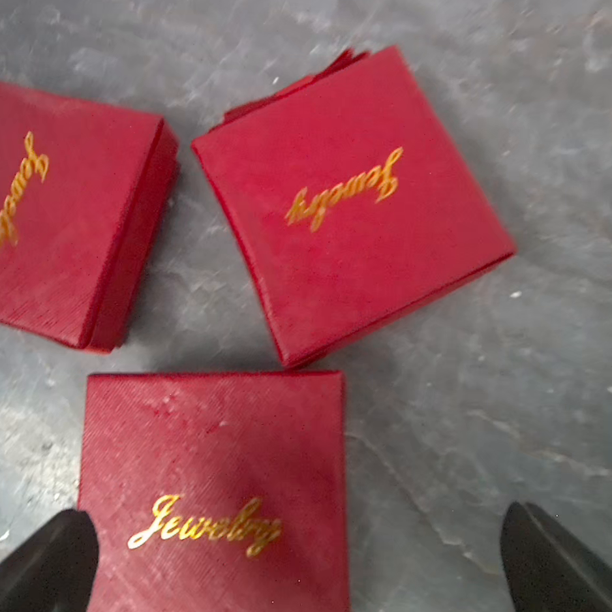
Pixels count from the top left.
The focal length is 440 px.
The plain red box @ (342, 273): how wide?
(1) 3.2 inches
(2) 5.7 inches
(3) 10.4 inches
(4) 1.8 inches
1
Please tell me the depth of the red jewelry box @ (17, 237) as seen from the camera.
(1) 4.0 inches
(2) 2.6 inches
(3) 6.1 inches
3
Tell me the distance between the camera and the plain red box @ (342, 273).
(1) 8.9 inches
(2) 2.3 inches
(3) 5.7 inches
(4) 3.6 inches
3
